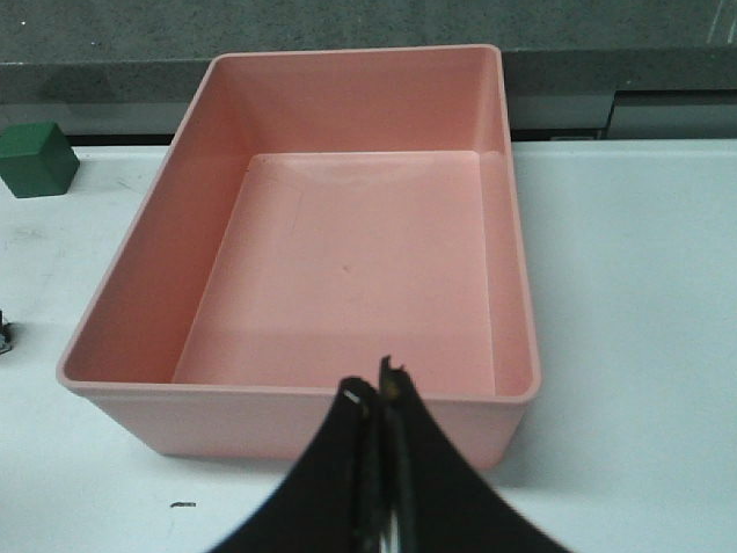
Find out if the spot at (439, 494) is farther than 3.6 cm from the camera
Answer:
yes
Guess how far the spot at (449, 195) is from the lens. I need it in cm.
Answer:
roughly 49.1 cm
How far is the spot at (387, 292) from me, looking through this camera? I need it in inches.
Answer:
roughly 16.9 in
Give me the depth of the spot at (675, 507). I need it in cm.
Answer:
roughly 32.0 cm
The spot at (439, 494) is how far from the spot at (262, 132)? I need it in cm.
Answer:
roughly 49.8 cm
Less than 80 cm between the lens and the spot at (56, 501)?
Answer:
yes
